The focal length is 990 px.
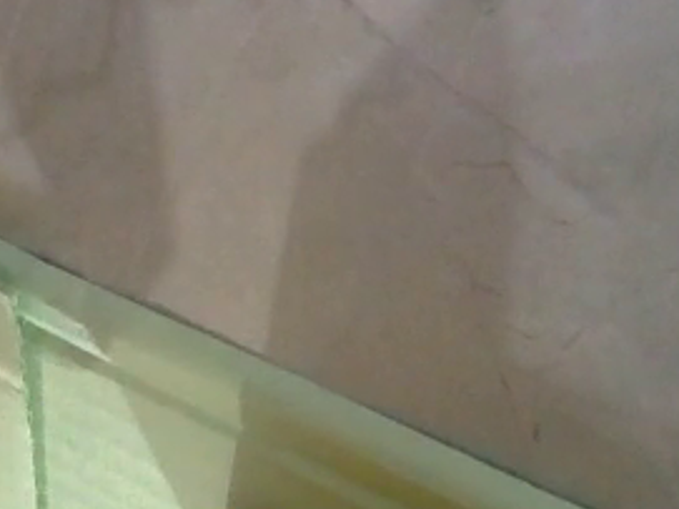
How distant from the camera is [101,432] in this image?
0.328 ft

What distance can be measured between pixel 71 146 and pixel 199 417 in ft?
0.089

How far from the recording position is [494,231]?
0.068 metres

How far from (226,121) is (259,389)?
0.023 m

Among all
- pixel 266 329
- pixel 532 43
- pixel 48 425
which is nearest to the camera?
pixel 532 43

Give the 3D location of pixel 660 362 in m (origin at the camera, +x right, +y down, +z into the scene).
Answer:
(0.020, 0.007, 0.066)

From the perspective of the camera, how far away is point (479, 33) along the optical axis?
0.064 meters

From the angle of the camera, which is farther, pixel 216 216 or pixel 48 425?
pixel 48 425

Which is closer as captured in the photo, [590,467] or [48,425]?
[590,467]

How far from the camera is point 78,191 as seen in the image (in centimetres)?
8.9

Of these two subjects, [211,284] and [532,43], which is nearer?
[532,43]

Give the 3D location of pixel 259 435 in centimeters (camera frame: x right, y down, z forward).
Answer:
(-0.7, 1.6, 8.6)

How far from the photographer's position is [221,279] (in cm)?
8.3

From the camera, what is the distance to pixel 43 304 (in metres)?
0.095

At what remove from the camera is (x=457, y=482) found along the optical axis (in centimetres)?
7.7

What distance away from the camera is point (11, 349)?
0.102 meters

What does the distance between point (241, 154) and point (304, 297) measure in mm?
12

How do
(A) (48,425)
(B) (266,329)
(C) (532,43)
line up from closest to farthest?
1. (C) (532,43)
2. (B) (266,329)
3. (A) (48,425)

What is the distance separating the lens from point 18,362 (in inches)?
4.04

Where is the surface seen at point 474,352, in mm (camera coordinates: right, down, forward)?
(10, 7, 73)

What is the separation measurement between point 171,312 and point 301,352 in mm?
14

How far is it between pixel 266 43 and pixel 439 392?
2.9cm
